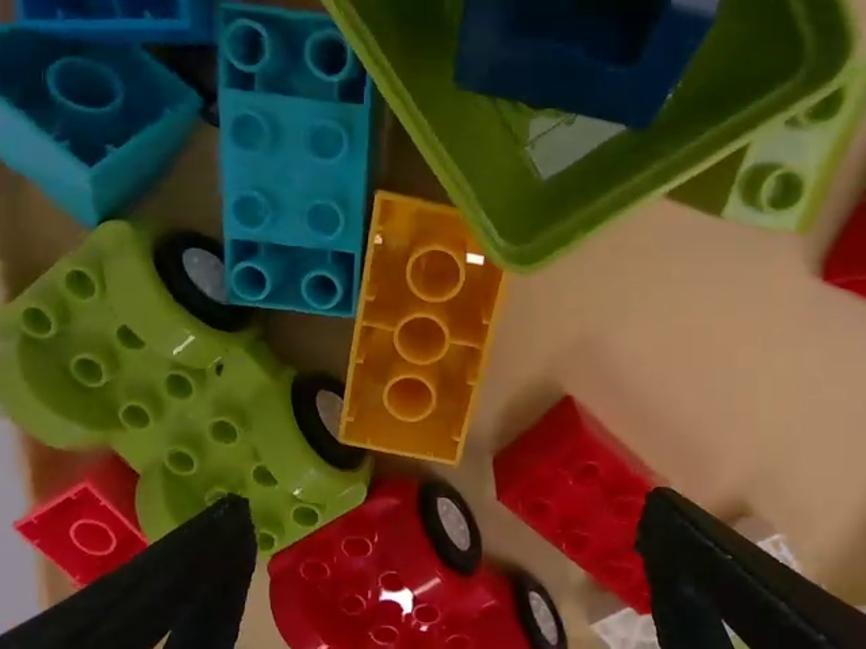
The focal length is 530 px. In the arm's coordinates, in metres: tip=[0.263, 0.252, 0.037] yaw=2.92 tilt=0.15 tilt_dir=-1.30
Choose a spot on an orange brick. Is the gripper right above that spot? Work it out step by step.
Orange brick: pixel (421, 329)
Going straight down, the gripper lands at: (458, 413)
Gap right in the image: about -0.010 m
Gap up in the image: about 0.020 m
Image right, in the arm's axes = (cos(yaw), sin(yaw)) = (cos(2.92), sin(2.92)) = (-0.976, 0.220)
Image up, in the arm's axes = (-sin(yaw), cos(yaw)) = (-0.220, -0.976)
Move = gap right * image right + gap up * image up = -0.010 * (-0.976, 0.220) + 0.020 * (-0.220, -0.976) = (0.005, -0.022) m
New position = tip + move = (0.263, 0.252) + (0.005, -0.022) = (0.268, 0.230) m
Length of the move = sqrt(0.005^2 + (-0.022)^2) = 0.023 m
Lined up (within 0.02 m)? 0.023 >= 0.02, so no
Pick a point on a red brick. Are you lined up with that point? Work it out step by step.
Red brick: pixel (577, 498)
Going straight down, the gripper lands at: (458, 413)
Gap right in the image: about 0.033 m
Gap up in the image: about -0.030 m
Image right, in the arm's axes = (cos(yaw), sin(yaw)) = (cos(2.92), sin(2.92)) = (-0.976, 0.220)
Image up, in the arm's axes = (-sin(yaw), cos(yaw)) = (-0.220, -0.976)
Move = gap right * image right + gap up * image up = 0.033 * (-0.976, 0.220) + (-0.030) * (-0.220, -0.976) = (-0.026, 0.037) m
New position = tip + move = (0.263, 0.252) + (-0.026, 0.037) = (0.237, 0.289) m
Length of the move = sqrt((-0.026)^2 + 0.037^2) = 0.045 m
Lined up (within 0.02 m)? 0.045 >= 0.02, so no
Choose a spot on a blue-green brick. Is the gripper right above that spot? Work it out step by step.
Blue-green brick: pixel (294, 162)
Going straight down, the gripper lands at: (458, 413)
Gap right in the image: about -0.036 m
Gap up in the image: about 0.061 m
Image right, in the arm's axes = (cos(yaw), sin(yaw)) = (cos(2.92), sin(2.92)) = (-0.976, 0.220)
Image up, in the arm's axes = (-sin(yaw), cos(yaw)) = (-0.220, -0.976)
Move = gap right * image right + gap up * image up = -0.036 * (-0.976, 0.220) + 0.061 * (-0.220, -0.976) = (0.022, -0.067) m
New position = tip + move = (0.263, 0.252) + (0.022, -0.067) = (0.285, 0.185) m
Length of the move = sqrt(0.022^2 + (-0.067)^2) = 0.071 m
Lined up (within 0.02 m)? 0.071 >= 0.02, so no
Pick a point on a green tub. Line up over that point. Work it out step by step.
Green tub: pixel (528, 230)
Going straight down, the gripper lands at: (458, 413)
Gap right in the image: about 0.014 m
Gap up in the image: about 0.049 m
Image right, in the arm's axes = (cos(yaw), sin(yaw)) = (cos(2.92), sin(2.92)) = (-0.976, 0.220)
Image up, in the arm's axes = (-sin(yaw), cos(yaw)) = (-0.220, -0.976)
Move = gap right * image right + gap up * image up = 0.014 * (-0.976, 0.220) + 0.049 * (-0.220, -0.976) = (-0.024, -0.045) m
New position = tip + move = (0.263, 0.252) + (-0.024, -0.045) = (0.239, 0.207) m
Length of the move = sqrt((-0.024)^2 + (-0.045)^2) = 0.051 m
Already lined up (within 0.02 m)? 0.051 >= 0.02, so no
